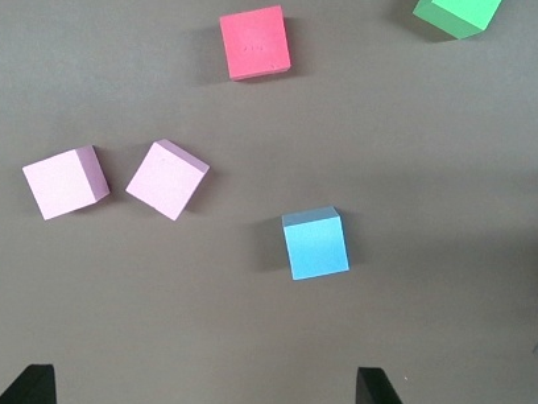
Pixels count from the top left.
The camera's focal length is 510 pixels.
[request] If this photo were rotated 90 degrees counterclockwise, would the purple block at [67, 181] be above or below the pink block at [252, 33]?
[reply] below
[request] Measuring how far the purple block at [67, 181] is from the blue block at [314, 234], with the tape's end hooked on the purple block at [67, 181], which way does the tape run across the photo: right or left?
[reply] right
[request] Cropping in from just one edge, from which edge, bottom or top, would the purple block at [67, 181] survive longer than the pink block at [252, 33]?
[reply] top
